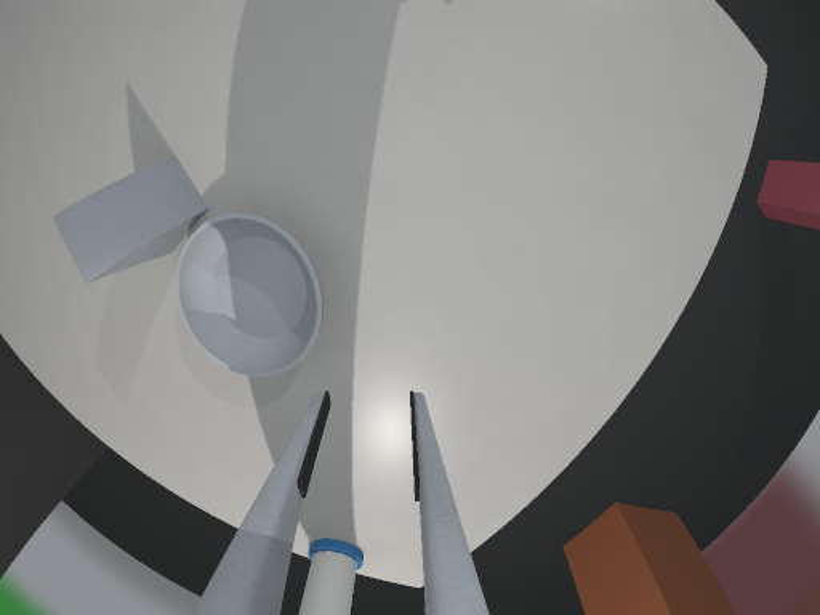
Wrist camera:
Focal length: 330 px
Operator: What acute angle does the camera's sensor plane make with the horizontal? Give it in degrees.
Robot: 19
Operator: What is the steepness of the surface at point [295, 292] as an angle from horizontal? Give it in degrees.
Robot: 0
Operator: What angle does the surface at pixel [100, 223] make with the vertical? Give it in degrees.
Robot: 31
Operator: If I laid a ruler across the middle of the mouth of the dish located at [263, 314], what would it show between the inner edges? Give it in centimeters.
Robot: 14
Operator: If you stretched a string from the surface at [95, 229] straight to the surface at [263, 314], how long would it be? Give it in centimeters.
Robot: 18
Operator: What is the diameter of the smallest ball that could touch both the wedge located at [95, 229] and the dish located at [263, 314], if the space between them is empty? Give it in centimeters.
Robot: 2
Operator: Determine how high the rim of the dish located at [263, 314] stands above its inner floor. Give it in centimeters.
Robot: 3
